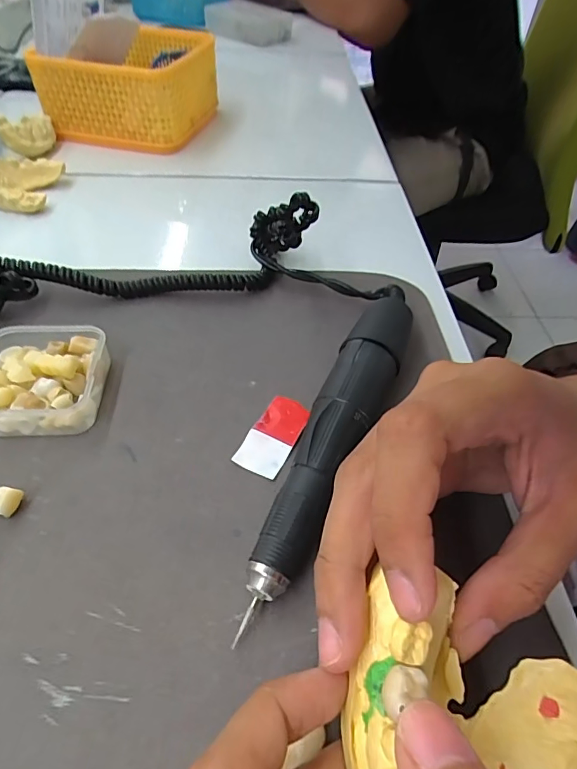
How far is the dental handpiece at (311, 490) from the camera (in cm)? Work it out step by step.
Opposite edges: (400, 299), (232, 649)
True size ~ 16.3 cm
Size in the image = sqrt((400 - 232)**2 + (649 - 299)**2) = 388 px
Focal length ~ 460 px
Distance = focal length * true size / size in the image = 460 * 16.3 / 388 = 19.3 cm
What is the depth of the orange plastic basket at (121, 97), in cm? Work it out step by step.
Opposite edges: (33, 87), (217, 87)
True size ~ 17.3 cm
Size in the image = 217 - 33 = 184 px
Distance = focal length * true size / size in the image = 460 * 17.3 / 184 = 43.2 cm
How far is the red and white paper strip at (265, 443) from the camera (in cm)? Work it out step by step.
Opposite edges: (295, 400), (250, 472)
True size ~ 3.8 cm
Size in the image = sqrt((295 - 250)**2 + (472 - 400)**2) = 85 px
Distance = focal length * true size / size in the image = 460 * 3.8 / 85 = 20.6 cm
